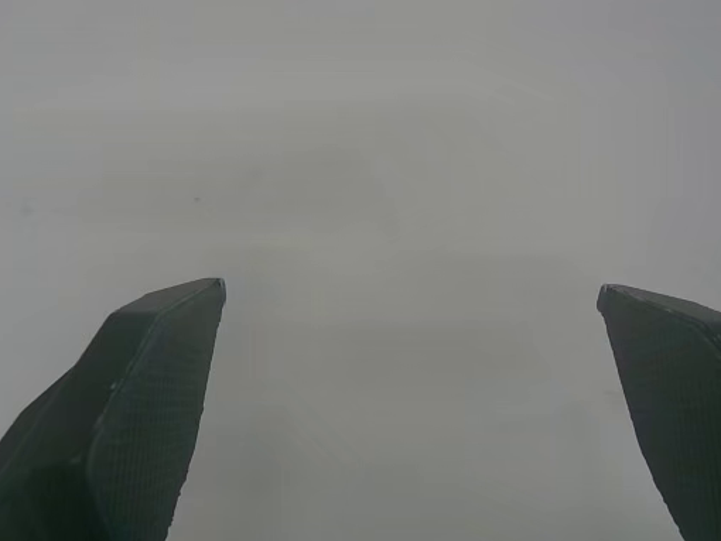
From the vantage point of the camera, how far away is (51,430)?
0.06m

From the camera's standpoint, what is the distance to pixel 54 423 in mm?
61

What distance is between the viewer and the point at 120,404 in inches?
2.49

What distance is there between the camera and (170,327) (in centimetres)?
7.7

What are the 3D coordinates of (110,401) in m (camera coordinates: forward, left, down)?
(0.062, 0.028, 0.015)

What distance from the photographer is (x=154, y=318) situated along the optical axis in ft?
0.24

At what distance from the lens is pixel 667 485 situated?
0.252 feet

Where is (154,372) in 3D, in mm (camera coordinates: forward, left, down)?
(71, 26, 13)

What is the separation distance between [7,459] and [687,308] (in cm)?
8.8

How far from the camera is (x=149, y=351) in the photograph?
70 millimetres

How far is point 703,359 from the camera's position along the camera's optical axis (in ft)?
0.23

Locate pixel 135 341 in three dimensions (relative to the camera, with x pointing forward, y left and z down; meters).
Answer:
(0.070, 0.028, 0.009)

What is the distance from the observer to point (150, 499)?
0.226ft
